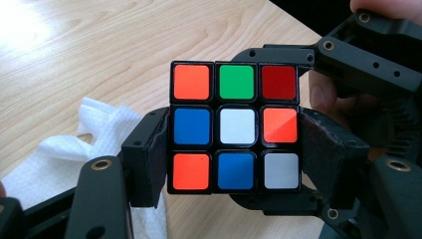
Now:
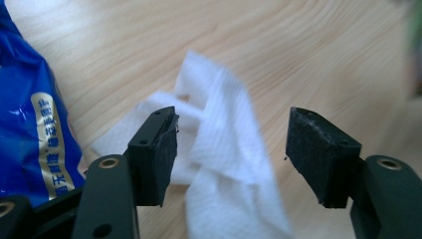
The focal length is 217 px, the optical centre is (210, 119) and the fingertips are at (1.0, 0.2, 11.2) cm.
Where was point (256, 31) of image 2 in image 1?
[168, 67]
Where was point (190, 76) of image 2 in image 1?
[87, 117]
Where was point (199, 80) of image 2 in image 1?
[94, 121]
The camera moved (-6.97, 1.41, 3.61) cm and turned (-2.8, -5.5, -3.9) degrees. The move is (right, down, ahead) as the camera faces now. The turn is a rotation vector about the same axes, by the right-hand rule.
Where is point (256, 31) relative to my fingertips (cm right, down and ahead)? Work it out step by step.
Match in image 1: (168, 67)
Lens distortion: small
Corrected for the turn = (168, 67) rotated by (2.8, 5.5, 3.9) degrees = (193, 54)
Disparity in x = 193 - 256 = -63 px
Pixels from centre = 193 - 210 = -17 px
Depth = (focal length * move right - pixels from centre * move ahead) / disparity = (217 * (-6.97) - (-17) * 3.61) / (-63) = (-1512.49 - (-61.37)) / (-63) = -1451.12 / (-63) = 23.0 cm
Right of the camera = (x - centre x) * depth / focal length = (256 - 210) * 23.0 / 217 = 4.9 cm
Down from the camera = (y - centre y) * depth / focal length = (31 - 119) * 23.0 / 217 = -9.3 cm
From the fingertips = (right, down, depth) - fingertips = (4.9, -9.3, 23.0) - (1.0, 0.2, 11.2) = (3.9, -9.5, 11.8) cm
Is that point where the fingertips would close? no
